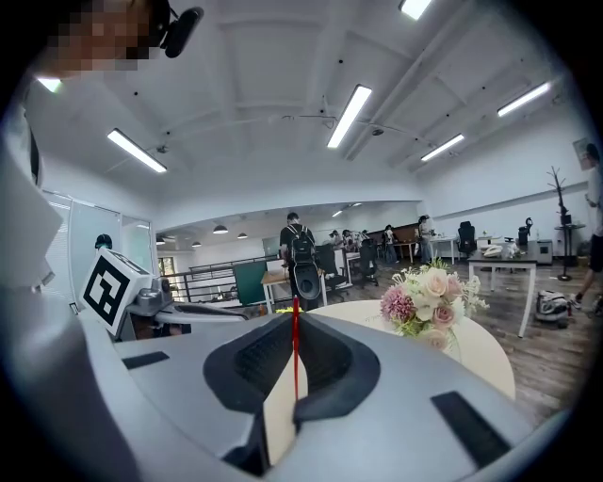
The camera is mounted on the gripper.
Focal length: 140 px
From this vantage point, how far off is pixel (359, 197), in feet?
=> Close to 11.1 feet.
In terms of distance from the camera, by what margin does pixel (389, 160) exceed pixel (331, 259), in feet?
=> The gap is 1.8 feet.
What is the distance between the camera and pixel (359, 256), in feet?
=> I'd say 9.9 feet.
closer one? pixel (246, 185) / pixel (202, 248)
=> Pixel (246, 185) is nearer.
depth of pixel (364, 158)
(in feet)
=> 11.3 feet, roughly.
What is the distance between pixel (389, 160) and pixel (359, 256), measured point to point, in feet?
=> 10.2 feet
